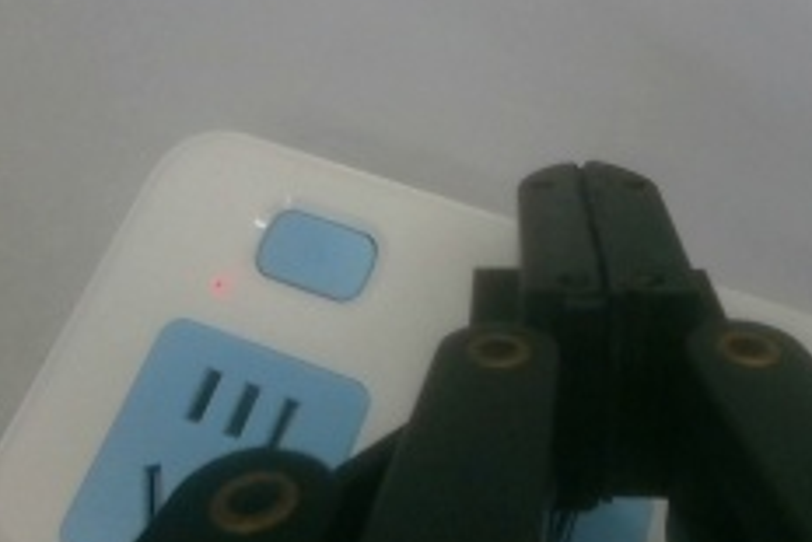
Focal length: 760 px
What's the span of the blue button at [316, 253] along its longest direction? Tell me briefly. Estimated 1.8 centimetres.
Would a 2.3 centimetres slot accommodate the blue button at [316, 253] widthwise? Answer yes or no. yes
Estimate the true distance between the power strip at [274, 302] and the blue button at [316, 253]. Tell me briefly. approx 1.0 centimetres
